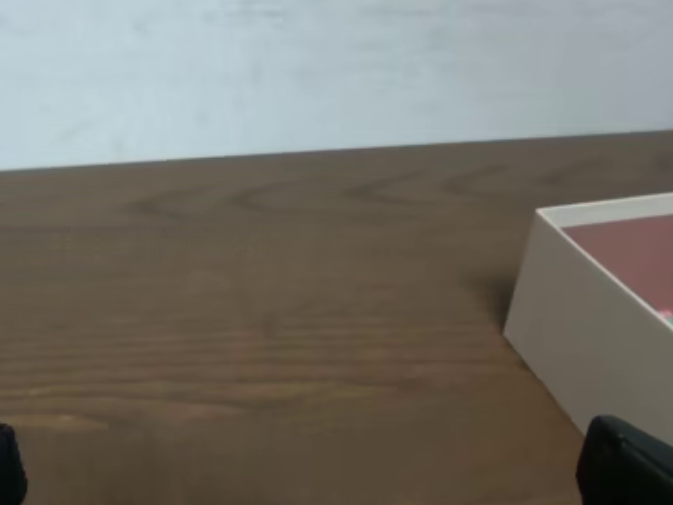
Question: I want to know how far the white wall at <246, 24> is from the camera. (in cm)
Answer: 53.4

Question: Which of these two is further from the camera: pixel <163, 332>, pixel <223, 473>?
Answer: pixel <163, 332>

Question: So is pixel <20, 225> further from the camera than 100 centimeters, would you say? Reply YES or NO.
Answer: NO

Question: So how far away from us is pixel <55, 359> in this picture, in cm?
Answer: 34.4

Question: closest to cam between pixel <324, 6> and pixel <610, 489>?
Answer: pixel <610, 489>

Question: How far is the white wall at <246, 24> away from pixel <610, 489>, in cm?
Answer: 52.2

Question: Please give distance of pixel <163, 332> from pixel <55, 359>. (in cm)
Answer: 6.7

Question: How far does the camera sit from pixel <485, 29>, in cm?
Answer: 59.1

